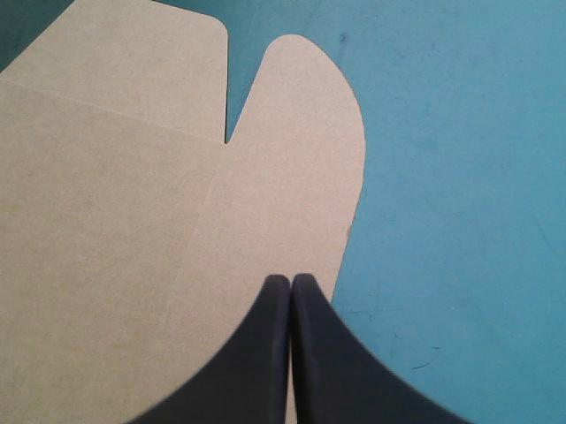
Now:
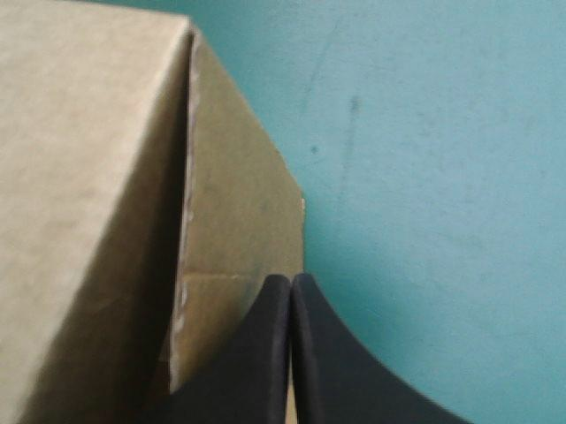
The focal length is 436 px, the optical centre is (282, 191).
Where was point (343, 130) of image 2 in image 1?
[333, 56]
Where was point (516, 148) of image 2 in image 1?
[465, 79]
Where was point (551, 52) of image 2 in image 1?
[492, 14]
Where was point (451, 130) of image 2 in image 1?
[417, 62]
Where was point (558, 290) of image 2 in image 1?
[494, 182]
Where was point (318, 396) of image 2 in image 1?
on the gripper
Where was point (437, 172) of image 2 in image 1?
[405, 92]
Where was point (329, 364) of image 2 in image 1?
on the gripper
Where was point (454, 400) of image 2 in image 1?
[412, 262]
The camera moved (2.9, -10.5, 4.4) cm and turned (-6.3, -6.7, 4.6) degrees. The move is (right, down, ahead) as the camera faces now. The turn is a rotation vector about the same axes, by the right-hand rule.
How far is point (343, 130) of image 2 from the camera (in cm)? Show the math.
Same point in image 1: (333, 56)
Lens distortion: small
With the camera's turn undone = (333, 56) rotated by (6.3, 6.7, -4.6) degrees = (375, -8)
Disparity in y = -8 - 130 = -138 px
Pixels from centre = -8 - 191 = -199 px
Depth = (focal length × move down - pixels from centre × move ahead) / disparity = (436 × (-10.5) - (-199) × 4.4) / (-138) = (-4578 - (-875.6)) / (-138) = -3702.4 / (-138) = 26.8 cm
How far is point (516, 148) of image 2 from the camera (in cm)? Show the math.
Same point in image 1: (465, 79)
Lens distortion: small
With the camera's turn undone = (465, 79) rotated by (6.3, 6.7, -4.6) degrees = (524, 0)
Disparity in y = 0 - 148 = -148 px
Pixels from centre = 0 - 191 = -191 px
Depth = (focal length × move down - pixels from centre × move ahead) / disparity = (436 × (-10.5) - (-191) × 4.4) / (-148) = (-4578 - (-840.4)) / (-148) = -3737.6 / (-148) = 25.3 cm
